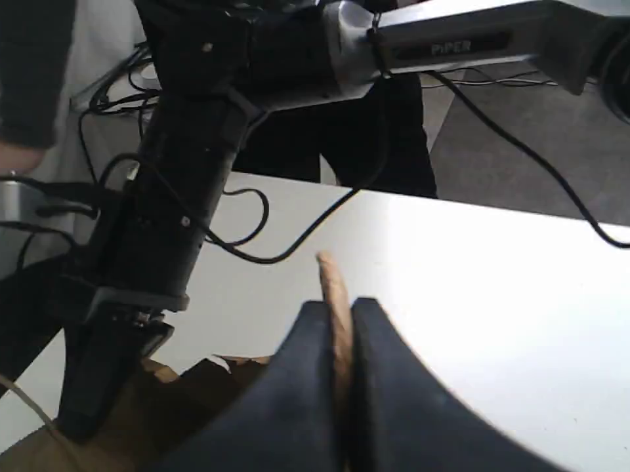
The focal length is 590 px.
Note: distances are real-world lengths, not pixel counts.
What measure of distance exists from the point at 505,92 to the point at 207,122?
2.041 m

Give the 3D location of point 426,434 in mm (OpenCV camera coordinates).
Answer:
(13, 23, 70)

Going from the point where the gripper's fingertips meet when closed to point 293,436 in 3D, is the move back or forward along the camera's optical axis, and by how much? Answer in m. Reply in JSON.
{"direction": "back", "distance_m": 0.053}

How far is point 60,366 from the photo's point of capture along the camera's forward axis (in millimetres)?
717

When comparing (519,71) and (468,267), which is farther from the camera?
(519,71)

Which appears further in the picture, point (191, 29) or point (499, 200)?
point (499, 200)

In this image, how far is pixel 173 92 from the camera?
378mm

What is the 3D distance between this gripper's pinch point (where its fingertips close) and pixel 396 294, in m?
0.573

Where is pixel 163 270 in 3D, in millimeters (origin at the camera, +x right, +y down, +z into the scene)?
(-95, 21, 375)

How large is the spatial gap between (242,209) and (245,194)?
1.35 inches

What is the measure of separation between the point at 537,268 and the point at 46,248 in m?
1.204

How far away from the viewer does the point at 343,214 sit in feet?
2.647

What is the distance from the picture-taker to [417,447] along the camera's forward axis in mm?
67

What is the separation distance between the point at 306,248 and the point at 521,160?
1334 mm

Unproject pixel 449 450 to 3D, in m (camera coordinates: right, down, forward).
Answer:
(0.015, 0.023, 0.066)

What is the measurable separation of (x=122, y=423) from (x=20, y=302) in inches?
43.85

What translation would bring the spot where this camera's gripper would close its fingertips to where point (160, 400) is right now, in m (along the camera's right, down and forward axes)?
(-0.095, 0.074, 0.233)

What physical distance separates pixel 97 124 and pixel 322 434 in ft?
4.981

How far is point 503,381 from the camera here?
0.583m

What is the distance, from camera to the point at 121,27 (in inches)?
56.99

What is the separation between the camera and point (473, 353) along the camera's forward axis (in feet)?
2.010

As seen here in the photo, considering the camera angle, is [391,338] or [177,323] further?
[177,323]

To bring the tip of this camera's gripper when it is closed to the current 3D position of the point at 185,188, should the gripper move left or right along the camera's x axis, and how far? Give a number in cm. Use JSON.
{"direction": "left", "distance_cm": 8.7}

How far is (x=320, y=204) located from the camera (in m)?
0.830

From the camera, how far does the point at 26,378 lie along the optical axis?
0.712m

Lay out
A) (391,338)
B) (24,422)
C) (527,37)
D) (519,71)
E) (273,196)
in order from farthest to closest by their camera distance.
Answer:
(519,71), (273,196), (24,422), (527,37), (391,338)

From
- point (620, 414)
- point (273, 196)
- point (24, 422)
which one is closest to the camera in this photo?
point (620, 414)
